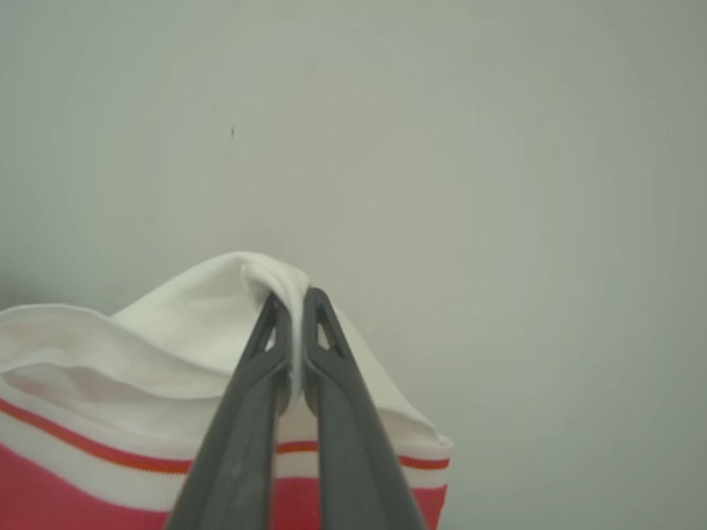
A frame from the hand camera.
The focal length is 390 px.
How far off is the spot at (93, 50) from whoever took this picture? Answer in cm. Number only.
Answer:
37
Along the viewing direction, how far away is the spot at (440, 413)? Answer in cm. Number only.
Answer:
38
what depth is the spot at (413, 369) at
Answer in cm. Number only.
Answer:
38
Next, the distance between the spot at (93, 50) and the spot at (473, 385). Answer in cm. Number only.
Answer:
51
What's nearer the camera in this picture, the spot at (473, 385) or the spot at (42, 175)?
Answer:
spot at (473, 385)
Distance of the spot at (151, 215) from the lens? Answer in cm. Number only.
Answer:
40
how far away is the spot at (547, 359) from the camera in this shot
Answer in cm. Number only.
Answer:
34
